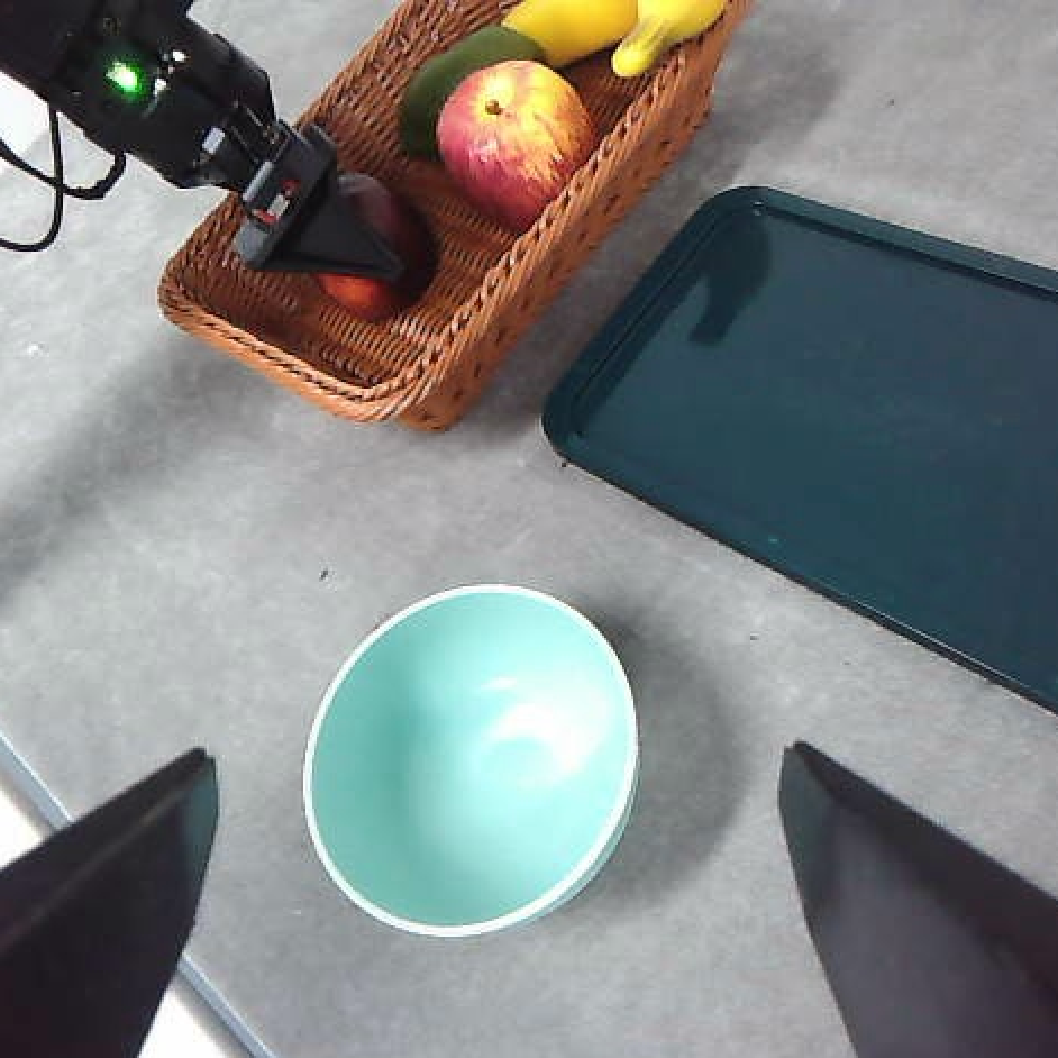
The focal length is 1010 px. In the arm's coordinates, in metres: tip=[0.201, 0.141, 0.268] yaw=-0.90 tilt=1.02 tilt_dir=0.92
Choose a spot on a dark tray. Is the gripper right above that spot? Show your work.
Dark tray: at (897, 439)
Where the gripper would land: (792, 1056)
Offset right in the picture: about 0.075 m
Offset up in the picture: about 0.211 m
Picture right, in the arm's axes = (cos(yaw), sin(yaw)) = (cos(-0.90), sin(-0.90)) = (0.622, -0.783)
Picture up, in the arm's axes = (-sin(yaw), cos(yaw)) = (0.783, 0.622)
Move = offset right * picture right + offset up * picture up = 0.075 * (0.622, -0.783) + 0.211 * (0.783, 0.622) = (0.212, 0.073) m
Target = tip + move = (0.201, 0.141) + (0.212, 0.073) = (0.413, 0.214) m
Distance to move = sqrt(0.212^2 + 0.073^2) = 0.224 m
Lined up (within 0.02 m)? 0.224 >= 0.02, so no
